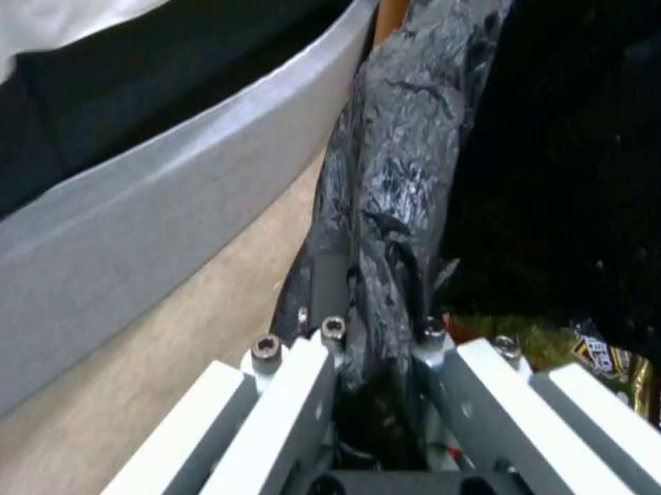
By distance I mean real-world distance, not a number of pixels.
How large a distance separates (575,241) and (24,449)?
22.04 inches

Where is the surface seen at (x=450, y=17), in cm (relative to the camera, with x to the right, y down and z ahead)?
(4.3, -6.2, 12.2)

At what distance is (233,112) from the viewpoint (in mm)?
490

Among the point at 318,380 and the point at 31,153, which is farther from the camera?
the point at 31,153

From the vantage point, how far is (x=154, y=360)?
46.3 cm

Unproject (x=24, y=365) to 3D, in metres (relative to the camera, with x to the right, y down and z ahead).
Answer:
(-0.347, 0.100, 0.381)

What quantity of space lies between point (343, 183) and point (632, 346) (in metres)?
0.20

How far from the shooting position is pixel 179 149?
431 millimetres

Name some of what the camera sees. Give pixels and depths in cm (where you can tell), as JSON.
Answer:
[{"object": "trash bin", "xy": [400, 185]}, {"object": "gold-brown snack wrapper", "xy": [617, 360], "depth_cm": 20.2}]

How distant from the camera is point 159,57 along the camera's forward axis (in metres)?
0.39

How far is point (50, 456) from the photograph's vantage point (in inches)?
15.17

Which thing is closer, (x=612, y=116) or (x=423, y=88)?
(x=423, y=88)

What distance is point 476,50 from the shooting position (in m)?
0.12

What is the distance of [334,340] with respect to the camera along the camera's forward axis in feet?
0.32

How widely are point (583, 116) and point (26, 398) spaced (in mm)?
581

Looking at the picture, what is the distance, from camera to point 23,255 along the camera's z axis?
0.33 meters

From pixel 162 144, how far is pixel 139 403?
0.25m
